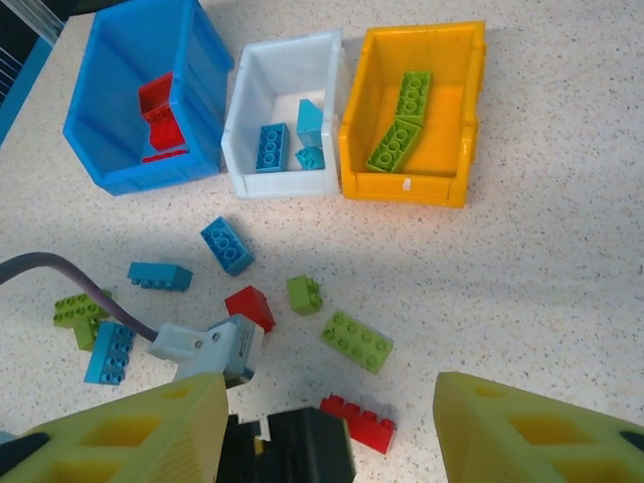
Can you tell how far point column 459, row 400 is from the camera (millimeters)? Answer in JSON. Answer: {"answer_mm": 76}
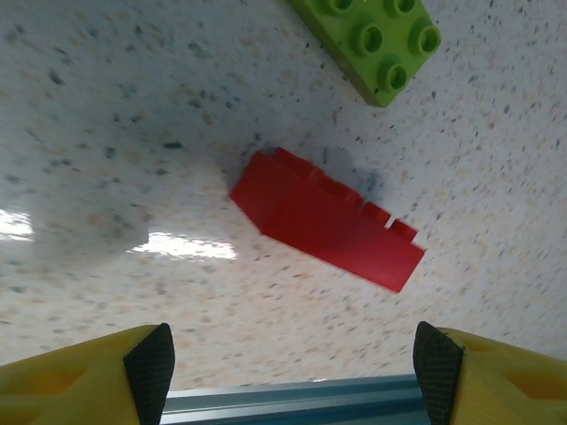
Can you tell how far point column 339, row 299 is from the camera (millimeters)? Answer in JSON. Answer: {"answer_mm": 166}
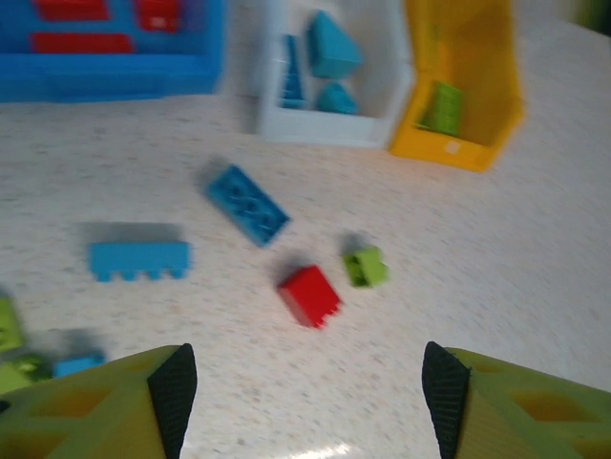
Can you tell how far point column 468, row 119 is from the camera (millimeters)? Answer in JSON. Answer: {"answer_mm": 402}
